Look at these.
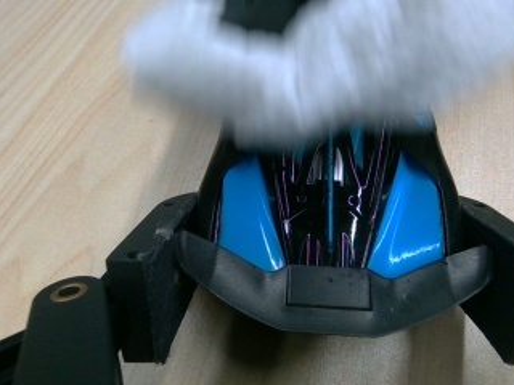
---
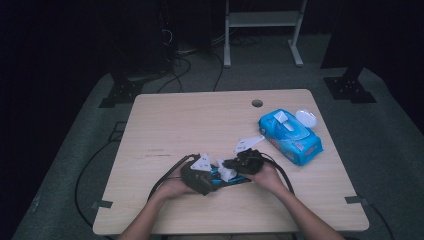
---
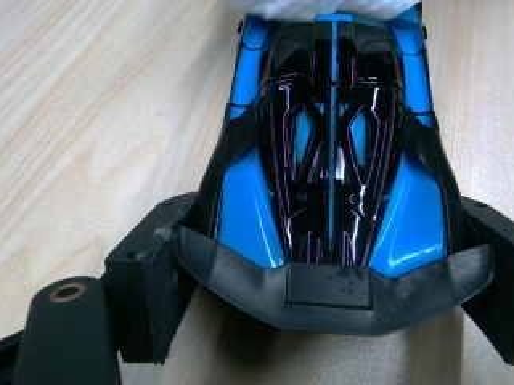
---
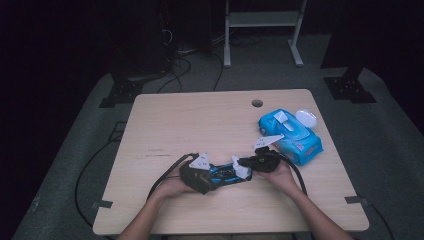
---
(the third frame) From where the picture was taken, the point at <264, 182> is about 0.080 meters away.
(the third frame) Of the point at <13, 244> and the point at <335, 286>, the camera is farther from the point at <13, 244>.
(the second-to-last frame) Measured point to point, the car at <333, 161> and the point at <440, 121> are 0.075 meters apart.
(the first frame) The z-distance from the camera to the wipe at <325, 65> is 0.065 meters.
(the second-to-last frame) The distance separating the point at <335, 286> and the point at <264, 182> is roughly 0.029 meters.
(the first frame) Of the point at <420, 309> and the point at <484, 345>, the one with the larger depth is the point at <484, 345>.
